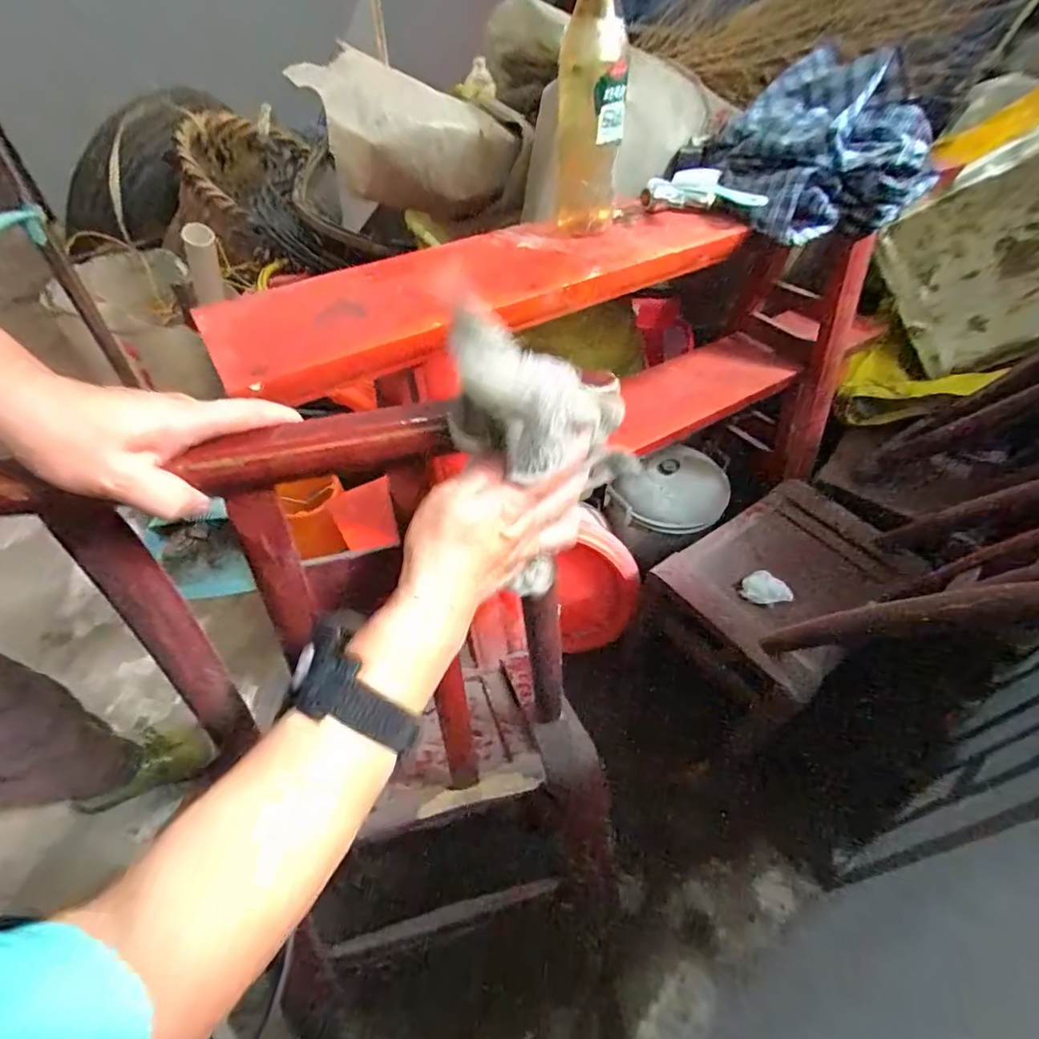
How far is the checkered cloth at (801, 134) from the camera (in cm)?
58.7
